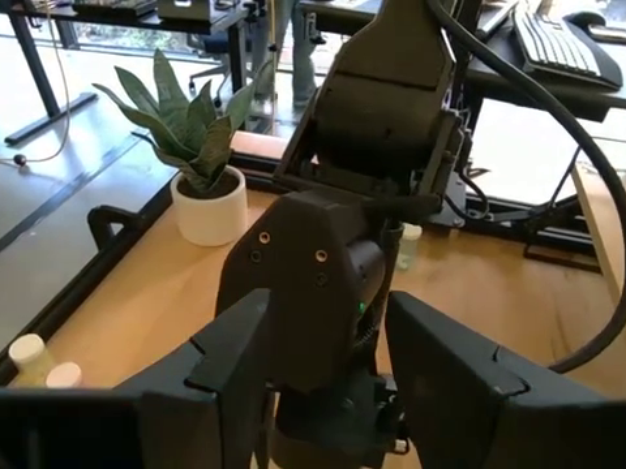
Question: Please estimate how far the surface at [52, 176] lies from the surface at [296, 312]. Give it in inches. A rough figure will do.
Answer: 104

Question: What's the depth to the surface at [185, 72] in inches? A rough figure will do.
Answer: 124

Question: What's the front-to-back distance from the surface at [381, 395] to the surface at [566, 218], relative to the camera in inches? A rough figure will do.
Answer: 14

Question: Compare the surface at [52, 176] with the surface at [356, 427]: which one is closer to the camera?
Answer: surface at [356, 427]

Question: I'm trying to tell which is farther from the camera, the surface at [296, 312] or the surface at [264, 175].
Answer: surface at [264, 175]

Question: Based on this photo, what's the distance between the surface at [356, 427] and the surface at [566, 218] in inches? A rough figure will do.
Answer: 20

